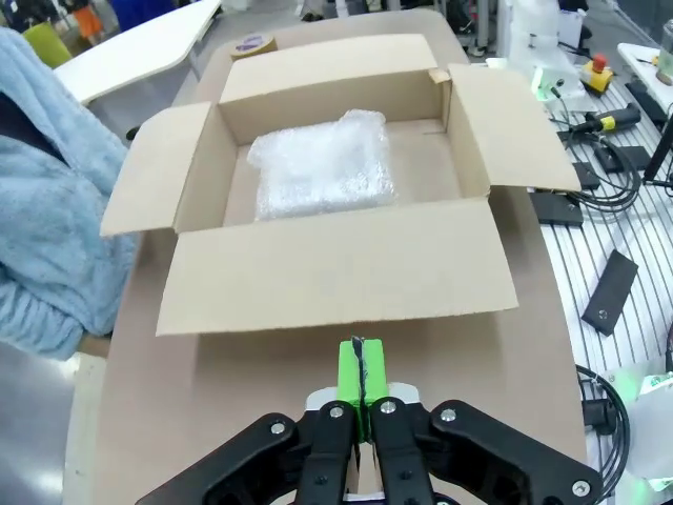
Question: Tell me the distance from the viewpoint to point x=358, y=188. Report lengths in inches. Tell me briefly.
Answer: About 17.7 in from the camera.

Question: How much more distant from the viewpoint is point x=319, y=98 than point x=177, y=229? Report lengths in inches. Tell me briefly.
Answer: The gap is 4.9 in.

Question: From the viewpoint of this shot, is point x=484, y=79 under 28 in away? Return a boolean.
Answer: true

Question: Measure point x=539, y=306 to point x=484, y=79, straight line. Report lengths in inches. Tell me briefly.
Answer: Somewhere around 12.3 in.

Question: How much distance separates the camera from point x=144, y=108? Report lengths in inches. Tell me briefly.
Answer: I'd say 95.6 in.

